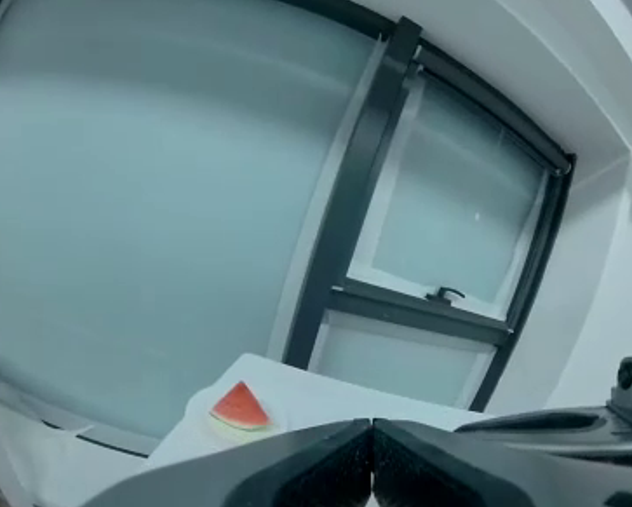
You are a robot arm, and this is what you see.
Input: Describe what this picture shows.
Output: A dark gripper points toward a white surface with a watermelon wedge on it, in front of a large frosted window with a dark frame.
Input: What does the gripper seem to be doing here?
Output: Reaching for a watermelon slice
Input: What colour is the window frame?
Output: The window frame is dark grey.
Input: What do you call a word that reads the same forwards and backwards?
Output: A palindrome
Input: Say the depth of the spot at pixel [397, 248]. In millimeters, please. A rough figure will do. Digits only.
Output: 833
